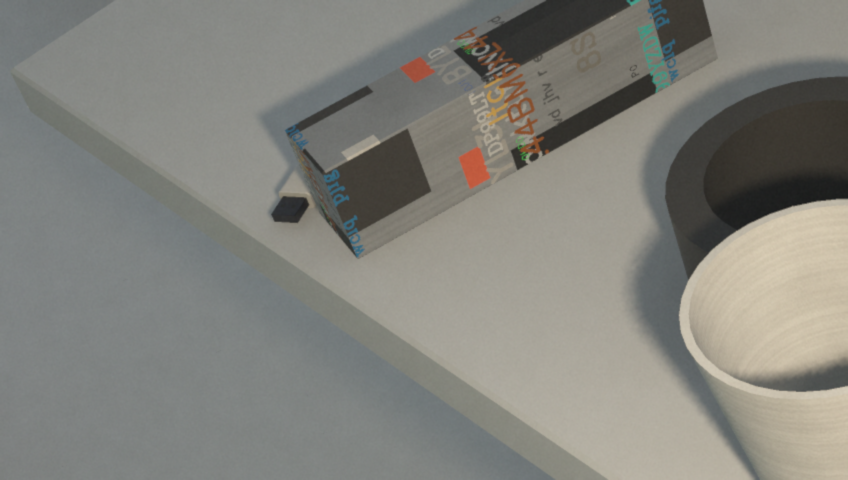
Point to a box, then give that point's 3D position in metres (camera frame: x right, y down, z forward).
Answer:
[489,107], at (0.027, -0.054, 0.859)

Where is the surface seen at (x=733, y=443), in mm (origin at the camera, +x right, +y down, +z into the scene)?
(107, 70, 730)

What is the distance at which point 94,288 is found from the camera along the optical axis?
2.076 m

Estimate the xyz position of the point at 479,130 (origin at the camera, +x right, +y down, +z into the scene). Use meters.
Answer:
(0.023, -0.045, 0.863)

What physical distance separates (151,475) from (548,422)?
1125 mm

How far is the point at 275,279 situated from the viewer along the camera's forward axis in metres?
0.916

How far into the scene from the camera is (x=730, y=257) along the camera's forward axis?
68.2 centimetres

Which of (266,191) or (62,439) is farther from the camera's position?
(62,439)

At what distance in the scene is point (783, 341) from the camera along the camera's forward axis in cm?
70.3

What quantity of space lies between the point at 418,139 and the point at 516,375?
0.382 feet

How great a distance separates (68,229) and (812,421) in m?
1.612

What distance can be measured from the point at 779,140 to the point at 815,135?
0.013 metres

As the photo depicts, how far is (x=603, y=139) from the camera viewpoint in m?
0.881

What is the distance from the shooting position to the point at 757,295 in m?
0.692

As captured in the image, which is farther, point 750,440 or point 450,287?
point 450,287

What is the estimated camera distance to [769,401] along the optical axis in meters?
0.627

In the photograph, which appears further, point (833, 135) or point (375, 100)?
point (375, 100)

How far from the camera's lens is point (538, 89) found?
86.6 cm
